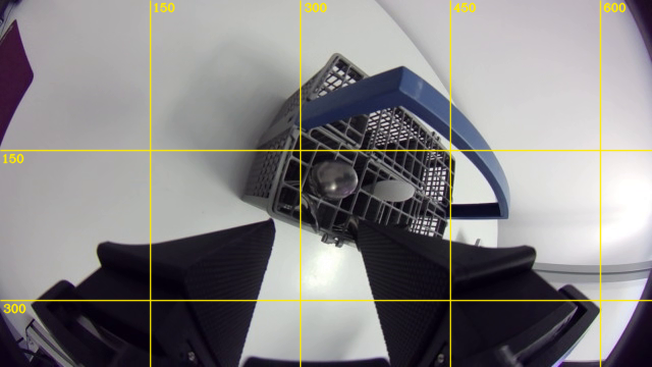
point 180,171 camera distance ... 22 cm.
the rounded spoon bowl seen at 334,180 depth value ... 16 cm.
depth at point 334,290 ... 30 cm.
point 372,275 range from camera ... 9 cm.
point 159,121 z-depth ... 21 cm.
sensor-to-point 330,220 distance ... 17 cm.
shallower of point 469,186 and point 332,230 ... Point 332,230.
